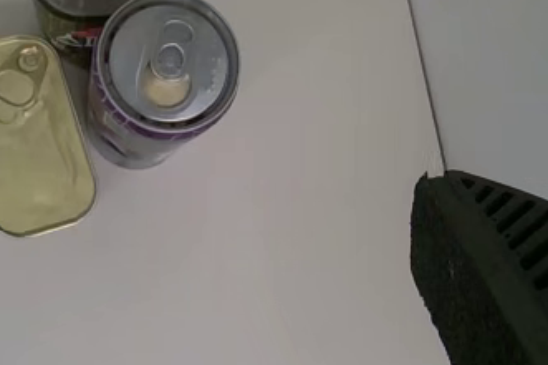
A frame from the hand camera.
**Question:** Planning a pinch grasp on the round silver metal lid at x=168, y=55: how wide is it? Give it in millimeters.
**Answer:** 48

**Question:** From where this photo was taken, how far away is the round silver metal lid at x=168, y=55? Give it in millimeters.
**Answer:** 245

